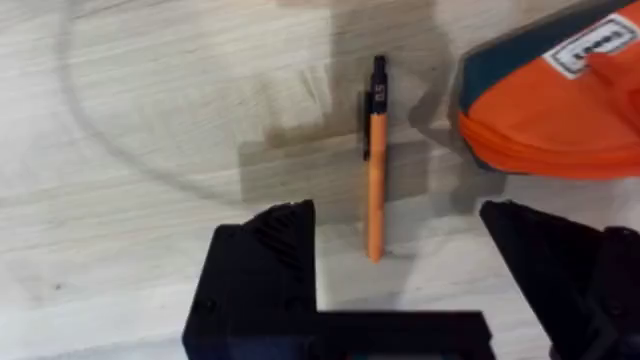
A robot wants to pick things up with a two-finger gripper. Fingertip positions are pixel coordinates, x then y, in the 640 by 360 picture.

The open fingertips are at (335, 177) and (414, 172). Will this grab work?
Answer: Yes

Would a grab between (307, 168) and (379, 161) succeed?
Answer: No

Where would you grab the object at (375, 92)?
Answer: [[341, 173], [406, 165]]

